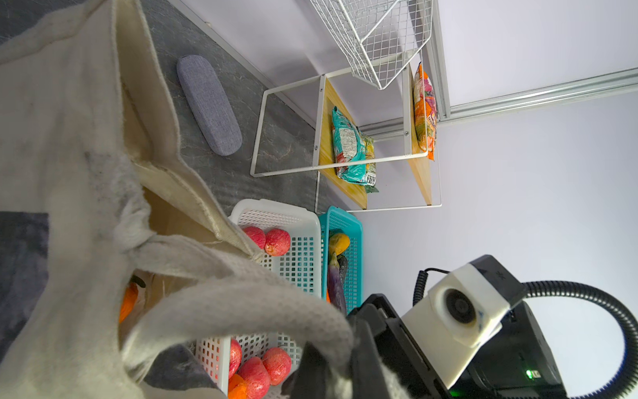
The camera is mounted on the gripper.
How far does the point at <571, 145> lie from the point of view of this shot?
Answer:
63.6 cm from the camera.
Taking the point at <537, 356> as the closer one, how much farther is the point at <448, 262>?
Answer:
55.2 cm behind.
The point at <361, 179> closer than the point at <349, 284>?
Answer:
yes
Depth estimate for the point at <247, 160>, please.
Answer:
Looks like 56.6 cm.
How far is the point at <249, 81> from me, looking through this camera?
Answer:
58.8 cm or so.
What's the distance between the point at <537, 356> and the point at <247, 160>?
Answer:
Roughly 52.4 cm.
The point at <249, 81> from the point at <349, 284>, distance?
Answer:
Roughly 60.5 cm in a straight line.
